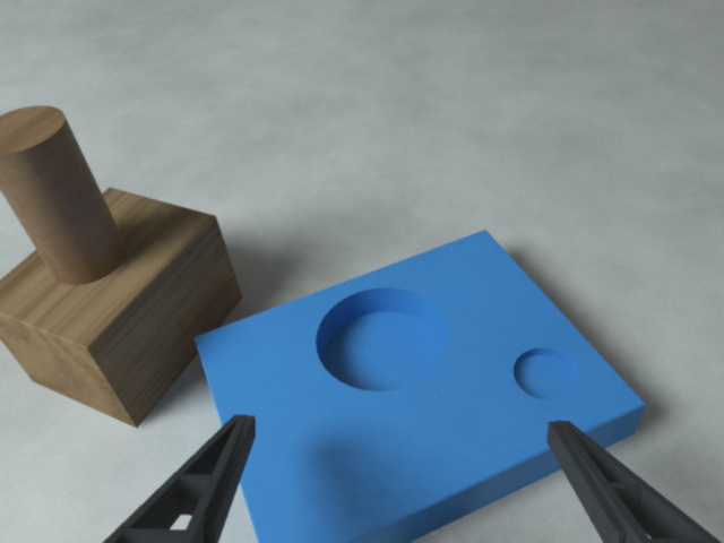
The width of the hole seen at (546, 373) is 1.9 cm.
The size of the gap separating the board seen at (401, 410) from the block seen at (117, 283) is 0.6 cm.
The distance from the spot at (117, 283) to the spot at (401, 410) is 9.2 cm.
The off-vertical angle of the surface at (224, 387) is 90 deg.
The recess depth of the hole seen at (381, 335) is 1.2 cm.
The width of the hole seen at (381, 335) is 4.2 cm.
